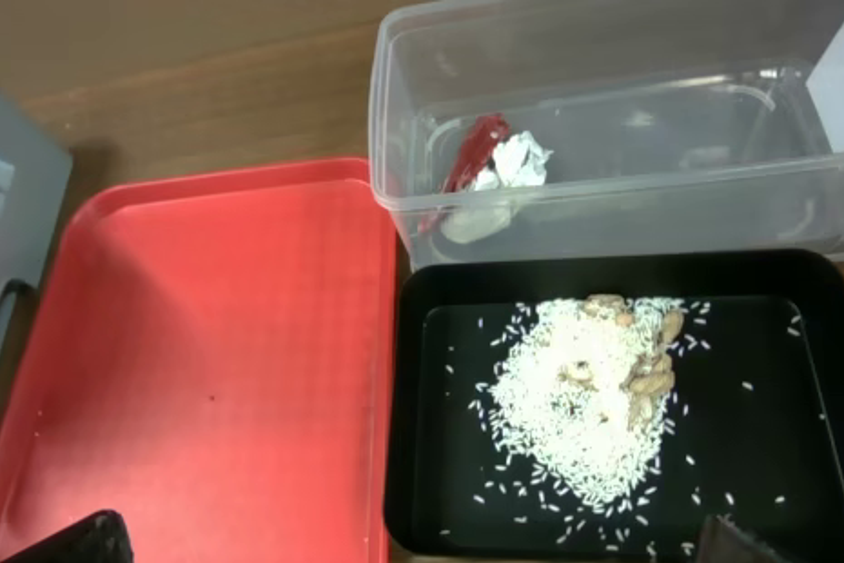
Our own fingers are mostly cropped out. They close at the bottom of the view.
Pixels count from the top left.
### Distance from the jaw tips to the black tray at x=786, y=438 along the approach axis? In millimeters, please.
217 mm

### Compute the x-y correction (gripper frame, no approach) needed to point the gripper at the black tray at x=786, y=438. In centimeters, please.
22.1 cm right, then 13.4 cm down

